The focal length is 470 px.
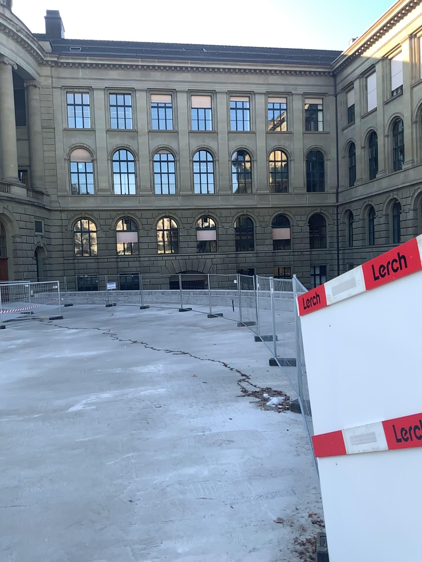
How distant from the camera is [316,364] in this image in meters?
3.31

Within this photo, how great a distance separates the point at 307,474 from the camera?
4898 mm

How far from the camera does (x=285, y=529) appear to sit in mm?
3984

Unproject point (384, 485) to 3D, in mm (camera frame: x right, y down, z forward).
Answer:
(925, 1116, 2477)

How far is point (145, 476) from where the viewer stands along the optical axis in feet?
16.2

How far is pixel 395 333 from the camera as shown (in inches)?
93.0

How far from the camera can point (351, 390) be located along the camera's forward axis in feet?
9.26

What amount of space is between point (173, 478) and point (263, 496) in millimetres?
974

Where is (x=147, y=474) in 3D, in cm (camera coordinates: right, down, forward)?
(-67, 213, 498)

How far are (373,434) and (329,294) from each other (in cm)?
87

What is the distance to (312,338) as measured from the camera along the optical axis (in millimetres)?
3326

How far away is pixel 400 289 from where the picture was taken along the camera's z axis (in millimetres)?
2305

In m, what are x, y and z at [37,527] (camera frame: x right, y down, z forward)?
(-1.52, 2.22, 4.12)

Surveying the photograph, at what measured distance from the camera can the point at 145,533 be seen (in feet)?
13.1
